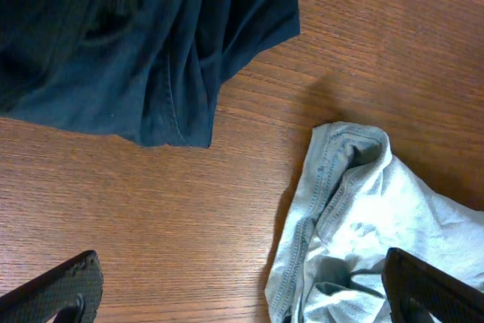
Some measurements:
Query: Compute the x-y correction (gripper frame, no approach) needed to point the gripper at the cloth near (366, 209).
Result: It's 0.078 m to the right and 0.037 m down in the gripper's frame.
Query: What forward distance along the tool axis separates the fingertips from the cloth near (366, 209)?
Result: Around 0.083 m to go.
